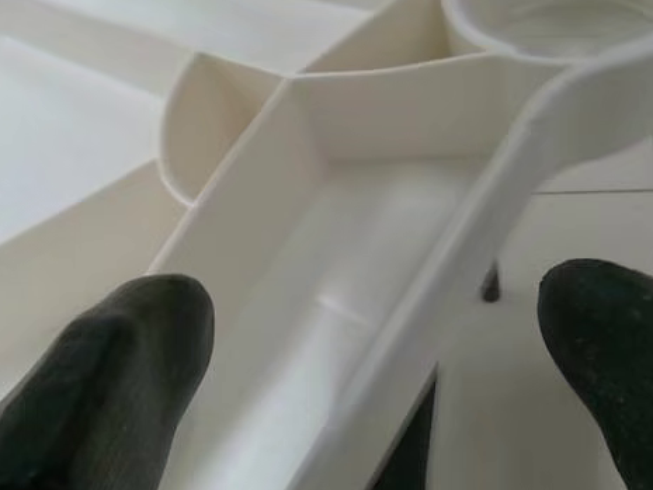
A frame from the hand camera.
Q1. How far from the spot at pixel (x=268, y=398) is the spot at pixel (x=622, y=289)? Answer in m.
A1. 0.102

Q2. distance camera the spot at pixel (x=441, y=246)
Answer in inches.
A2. 4.5

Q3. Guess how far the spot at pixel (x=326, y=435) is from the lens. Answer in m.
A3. 0.104

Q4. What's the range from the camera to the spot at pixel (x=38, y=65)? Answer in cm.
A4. 25.0

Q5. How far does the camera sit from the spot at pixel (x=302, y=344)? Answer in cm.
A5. 16.1

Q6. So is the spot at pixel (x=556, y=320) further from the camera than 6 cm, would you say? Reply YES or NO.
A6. YES

